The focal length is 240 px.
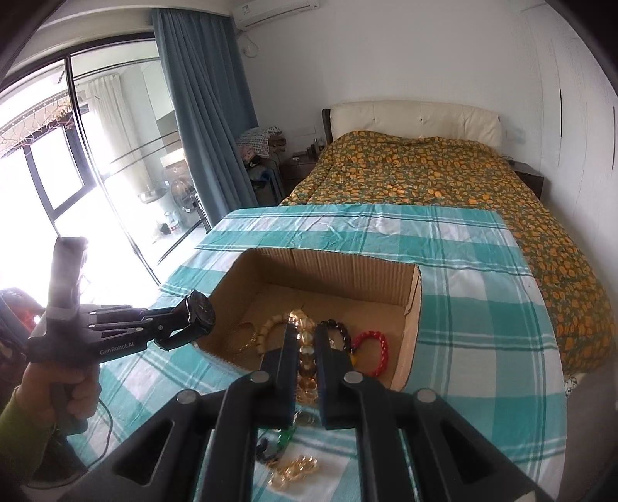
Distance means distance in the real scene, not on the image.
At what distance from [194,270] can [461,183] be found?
1615 mm

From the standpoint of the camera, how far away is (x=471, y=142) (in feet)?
4.855

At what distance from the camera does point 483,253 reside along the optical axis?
0.403 meters

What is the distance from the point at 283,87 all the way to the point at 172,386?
2.647 m

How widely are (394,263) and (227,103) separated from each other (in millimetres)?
2428

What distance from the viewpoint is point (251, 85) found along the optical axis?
201.6 centimetres

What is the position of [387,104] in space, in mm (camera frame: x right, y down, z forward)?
(747, -1461, 1674)

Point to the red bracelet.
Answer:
(373, 351)

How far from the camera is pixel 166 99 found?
183.3 cm

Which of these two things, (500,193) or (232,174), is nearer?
(500,193)

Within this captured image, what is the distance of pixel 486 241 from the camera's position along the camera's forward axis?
1.402 feet

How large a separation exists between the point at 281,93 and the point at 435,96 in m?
1.559

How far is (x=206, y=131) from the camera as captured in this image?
4.933 ft

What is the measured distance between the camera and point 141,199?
2.409 metres

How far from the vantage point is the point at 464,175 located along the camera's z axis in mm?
1354

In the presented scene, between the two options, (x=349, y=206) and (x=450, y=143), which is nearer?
(x=349, y=206)

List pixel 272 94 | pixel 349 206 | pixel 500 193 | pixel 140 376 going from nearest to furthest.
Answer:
pixel 140 376 < pixel 349 206 < pixel 500 193 < pixel 272 94

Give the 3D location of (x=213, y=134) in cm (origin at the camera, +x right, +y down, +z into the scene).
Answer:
(-71.3, -104.0, 156.0)
